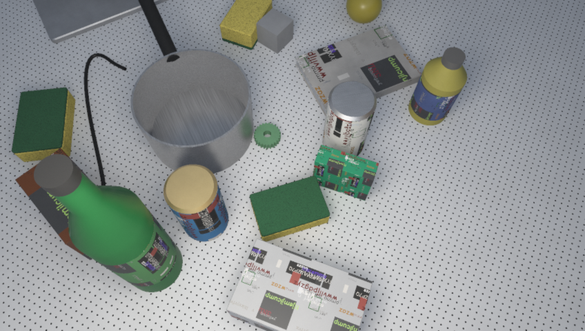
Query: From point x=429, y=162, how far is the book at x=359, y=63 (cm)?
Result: 20.6
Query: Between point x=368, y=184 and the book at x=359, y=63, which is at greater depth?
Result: book at x=359, y=63
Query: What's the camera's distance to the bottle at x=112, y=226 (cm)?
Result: 41.9
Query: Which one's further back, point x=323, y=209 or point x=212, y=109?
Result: point x=212, y=109
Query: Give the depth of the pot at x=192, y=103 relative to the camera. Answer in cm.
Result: 73.5
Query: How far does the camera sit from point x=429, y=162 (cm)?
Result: 69.5
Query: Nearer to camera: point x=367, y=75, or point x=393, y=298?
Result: point x=393, y=298
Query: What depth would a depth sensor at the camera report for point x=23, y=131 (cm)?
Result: 67.2
